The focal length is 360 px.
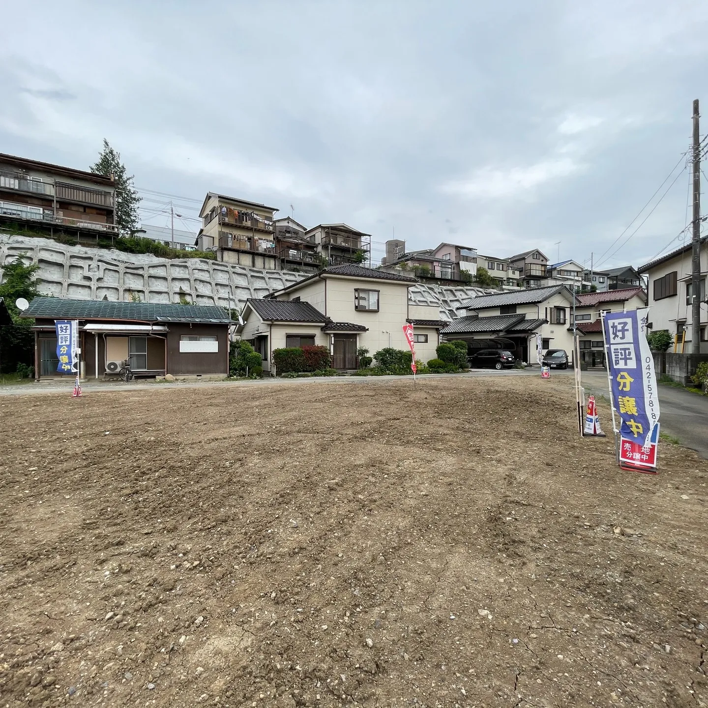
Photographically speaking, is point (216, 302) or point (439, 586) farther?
point (216, 302)

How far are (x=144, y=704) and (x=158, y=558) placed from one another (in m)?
1.27

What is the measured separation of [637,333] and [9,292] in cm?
2783

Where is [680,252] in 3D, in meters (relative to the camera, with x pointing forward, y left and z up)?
(19.05, -17.10, 5.29)

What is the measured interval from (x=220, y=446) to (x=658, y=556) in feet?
17.3

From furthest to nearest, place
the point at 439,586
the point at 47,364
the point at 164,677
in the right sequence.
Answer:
1. the point at 47,364
2. the point at 439,586
3. the point at 164,677

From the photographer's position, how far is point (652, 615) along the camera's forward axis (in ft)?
7.38

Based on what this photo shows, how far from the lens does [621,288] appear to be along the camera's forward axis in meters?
49.4

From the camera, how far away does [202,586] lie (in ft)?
8.09

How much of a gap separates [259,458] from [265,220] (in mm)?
38778

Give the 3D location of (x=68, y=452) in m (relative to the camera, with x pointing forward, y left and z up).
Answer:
(5.29, 4.16, -1.43)

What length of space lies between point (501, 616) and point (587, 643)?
445mm

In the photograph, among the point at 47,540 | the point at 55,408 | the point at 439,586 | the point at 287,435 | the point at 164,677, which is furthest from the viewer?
the point at 55,408

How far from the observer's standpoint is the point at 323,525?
328cm

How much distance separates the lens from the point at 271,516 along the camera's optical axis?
343 cm

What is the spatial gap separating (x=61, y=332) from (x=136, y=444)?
29.4ft

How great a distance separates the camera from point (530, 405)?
372 inches

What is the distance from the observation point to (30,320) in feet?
58.9

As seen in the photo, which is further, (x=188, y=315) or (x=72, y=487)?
(x=188, y=315)

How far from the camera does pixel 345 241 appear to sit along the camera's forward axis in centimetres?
4531

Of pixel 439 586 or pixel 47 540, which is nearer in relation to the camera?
pixel 439 586

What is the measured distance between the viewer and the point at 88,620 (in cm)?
216

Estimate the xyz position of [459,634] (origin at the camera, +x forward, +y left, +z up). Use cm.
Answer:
(209, -61, -161)
